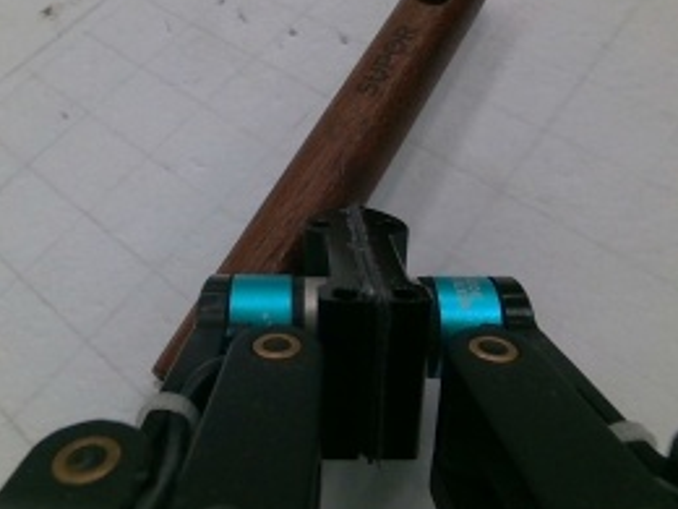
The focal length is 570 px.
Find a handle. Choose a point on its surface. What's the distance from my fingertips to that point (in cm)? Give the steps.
Where the fingertips would meet: pixel (343, 267), depth ≈ 11.4 cm
Handle: pixel (337, 165), depth ≈ 10.1 cm
Ahead = object depth - fingertip depth = 10.1 - 11.4 = -1.3 cm
Right of the fingertips ≈ -0.2 cm
Down from the fingertips ≈ -1.9 cm
Total distance = √(ahead² + right² + down²) = √((-1.3)² + (-0.2)² + (-1.9)²) = 2.3 cm
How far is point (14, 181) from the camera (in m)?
0.138
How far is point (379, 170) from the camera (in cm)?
10.6
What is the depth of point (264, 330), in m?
0.072
